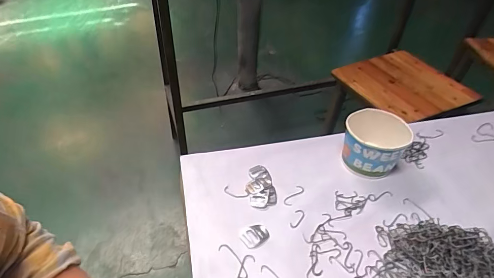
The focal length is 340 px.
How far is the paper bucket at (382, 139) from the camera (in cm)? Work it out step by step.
Endpoints: (343, 140), (413, 140)
Physical size: about 11.1 cm
Apparent size = 413 - 343 = 70 px
Distance = focal length * physical size / apparent size = 340 * 11.1 / 70 = 53.9 cm
